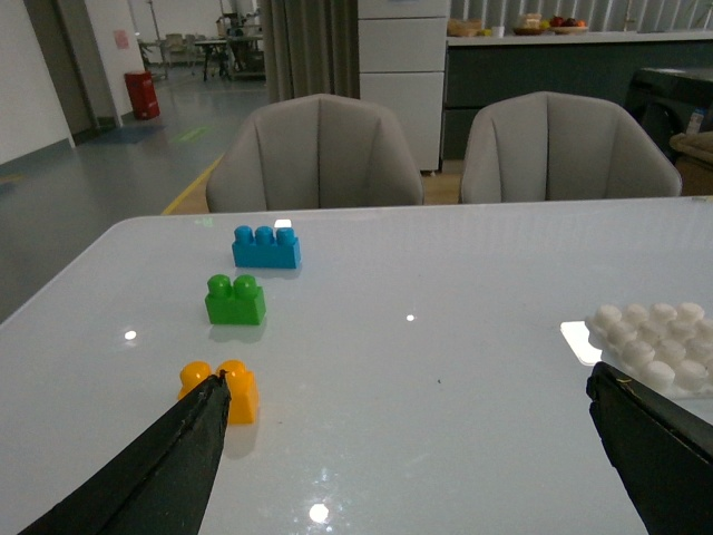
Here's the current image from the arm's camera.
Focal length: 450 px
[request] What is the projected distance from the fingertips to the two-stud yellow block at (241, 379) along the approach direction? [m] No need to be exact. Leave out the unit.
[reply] 0.22
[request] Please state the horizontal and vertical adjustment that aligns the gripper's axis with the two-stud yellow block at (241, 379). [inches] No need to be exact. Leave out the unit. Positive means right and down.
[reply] (-4, 8)
